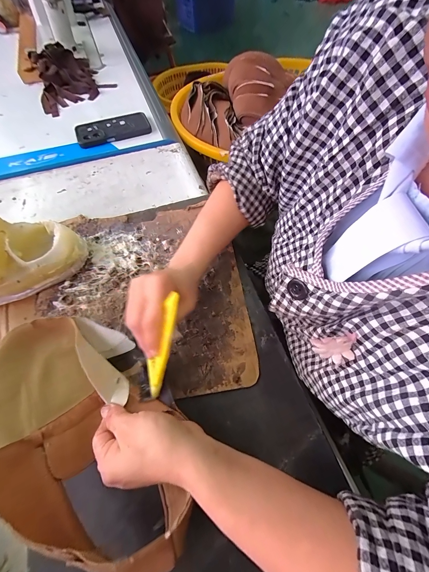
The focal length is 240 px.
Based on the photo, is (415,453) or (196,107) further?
(196,107)

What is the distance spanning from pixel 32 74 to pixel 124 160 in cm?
45.9

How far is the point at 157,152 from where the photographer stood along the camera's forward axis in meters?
0.532

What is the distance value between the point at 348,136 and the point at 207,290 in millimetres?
230

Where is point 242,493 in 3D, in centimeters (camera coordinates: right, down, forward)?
(2.0, 14.3, 17.6)

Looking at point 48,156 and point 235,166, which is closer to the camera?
point 235,166

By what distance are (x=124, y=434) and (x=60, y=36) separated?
1035 mm

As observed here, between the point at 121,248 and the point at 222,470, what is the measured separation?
0.306 meters

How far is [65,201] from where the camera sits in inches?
18.20

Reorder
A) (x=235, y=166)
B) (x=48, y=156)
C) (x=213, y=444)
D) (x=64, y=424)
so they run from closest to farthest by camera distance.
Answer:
1. (x=213, y=444)
2. (x=64, y=424)
3. (x=235, y=166)
4. (x=48, y=156)

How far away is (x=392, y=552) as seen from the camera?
152mm

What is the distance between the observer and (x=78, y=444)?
24.5cm

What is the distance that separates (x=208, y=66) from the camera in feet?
5.313

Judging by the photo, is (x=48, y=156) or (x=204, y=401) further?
(x=48, y=156)

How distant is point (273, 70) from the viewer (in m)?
0.525

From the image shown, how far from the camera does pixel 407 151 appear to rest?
4.92 inches

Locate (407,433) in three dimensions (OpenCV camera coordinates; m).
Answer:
(0.121, 0.092, 0.156)

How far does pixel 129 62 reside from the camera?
0.828m

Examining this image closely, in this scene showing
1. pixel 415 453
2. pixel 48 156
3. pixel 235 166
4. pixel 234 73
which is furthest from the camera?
pixel 234 73

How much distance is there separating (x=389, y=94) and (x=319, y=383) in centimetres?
24.1

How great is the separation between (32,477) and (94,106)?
815 mm

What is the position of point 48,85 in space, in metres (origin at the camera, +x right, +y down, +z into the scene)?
(-0.451, -0.550, 0.617)

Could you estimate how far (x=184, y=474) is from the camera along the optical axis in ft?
0.607
